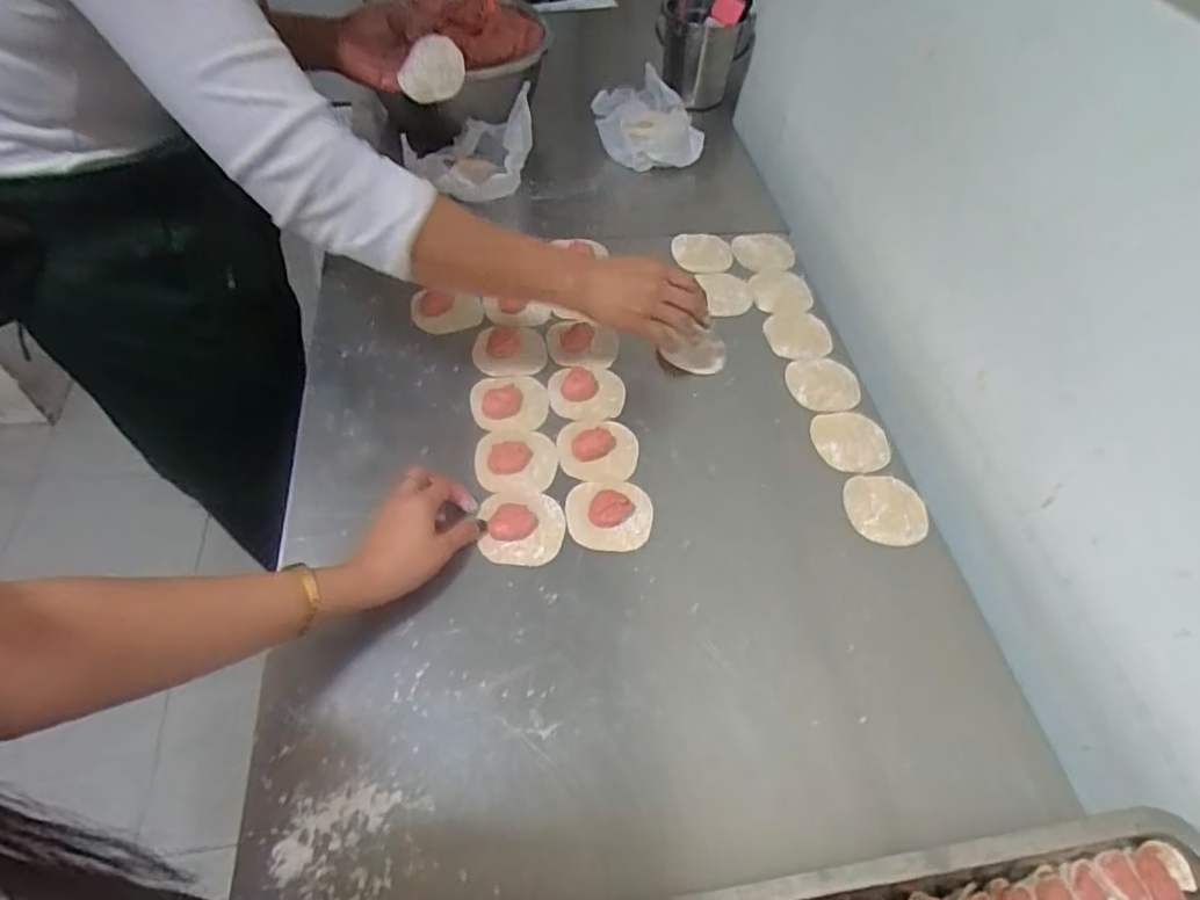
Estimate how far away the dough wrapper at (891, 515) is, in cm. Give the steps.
Opposite edges: (844, 510), (927, 510)
Physical size ≈ 8.0 cm
Apparent size = 927 - 844 = 83 px
Focal length ≈ 680 px
Depth = focal length · physical size / apparent size = 680 · 8.0 / 83 = 65.5 cm
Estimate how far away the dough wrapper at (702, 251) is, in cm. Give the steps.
Opposite edges: (671, 253), (732, 253)
Physical size ≈ 8.0 cm
Apparent size = 732 - 671 = 61 px
Depth = focal length · physical size / apparent size = 680 · 8.0 / 61 = 89.2 cm
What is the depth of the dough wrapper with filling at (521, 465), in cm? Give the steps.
Opposite edges: (473, 461), (558, 461)
Physical size ≈ 8.2 cm
Apparent size = 558 - 473 = 85 px
Depth = focal length · physical size / apparent size = 680 · 8.2 / 85 = 65.6 cm
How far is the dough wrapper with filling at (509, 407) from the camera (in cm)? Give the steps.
Opposite edges: (469, 403), (548, 403)
Physical size ≈ 8.1 cm
Apparent size = 548 - 469 = 79 px
Depth = focal length · physical size / apparent size = 680 · 8.1 / 79 = 69.7 cm
